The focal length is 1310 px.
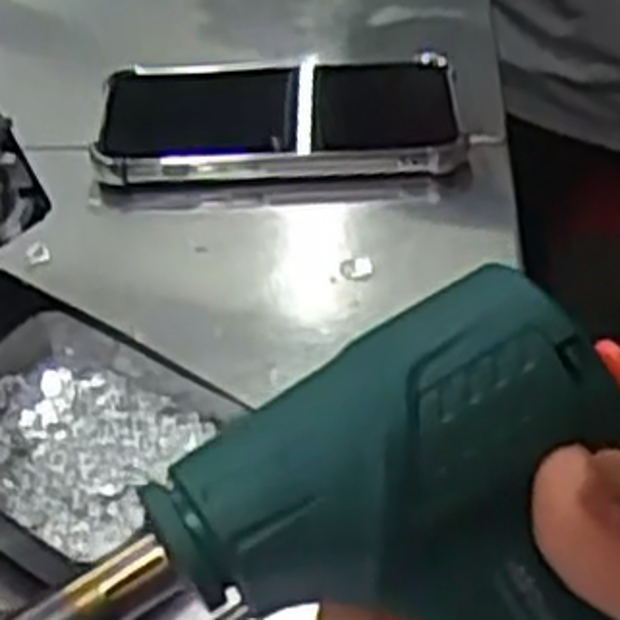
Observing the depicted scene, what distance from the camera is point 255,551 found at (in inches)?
9.34

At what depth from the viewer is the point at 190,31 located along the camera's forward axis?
108.8 cm

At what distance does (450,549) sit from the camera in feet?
0.809

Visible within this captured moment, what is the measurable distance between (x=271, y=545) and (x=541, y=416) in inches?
2.16

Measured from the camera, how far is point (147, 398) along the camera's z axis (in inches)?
16.04

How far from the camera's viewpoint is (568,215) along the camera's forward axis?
0.955m

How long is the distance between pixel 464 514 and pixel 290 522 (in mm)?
33

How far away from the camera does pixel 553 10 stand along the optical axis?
2.912 ft

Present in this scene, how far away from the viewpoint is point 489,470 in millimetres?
242

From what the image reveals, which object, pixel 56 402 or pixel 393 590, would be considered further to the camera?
pixel 56 402

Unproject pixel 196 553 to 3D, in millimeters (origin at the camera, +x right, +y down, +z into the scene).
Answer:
(-21, 44, 238)

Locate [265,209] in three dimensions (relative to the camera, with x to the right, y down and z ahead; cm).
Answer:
(-1.8, -4.0, 52.4)

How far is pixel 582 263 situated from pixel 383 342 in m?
0.758

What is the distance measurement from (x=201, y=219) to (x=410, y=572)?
300 millimetres

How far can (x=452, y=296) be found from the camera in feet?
0.842

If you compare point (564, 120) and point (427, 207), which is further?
point (564, 120)

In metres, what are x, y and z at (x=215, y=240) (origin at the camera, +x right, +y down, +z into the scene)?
(-0.039, -0.028, 0.531)

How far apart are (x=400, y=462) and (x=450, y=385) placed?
0.056 ft

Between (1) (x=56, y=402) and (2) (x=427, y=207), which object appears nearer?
(1) (x=56, y=402)

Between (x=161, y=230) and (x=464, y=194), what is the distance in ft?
0.403

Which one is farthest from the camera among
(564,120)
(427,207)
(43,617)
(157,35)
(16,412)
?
(157,35)

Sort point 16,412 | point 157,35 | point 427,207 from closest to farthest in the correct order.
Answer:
point 16,412
point 427,207
point 157,35

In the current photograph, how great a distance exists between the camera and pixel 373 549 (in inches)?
9.53
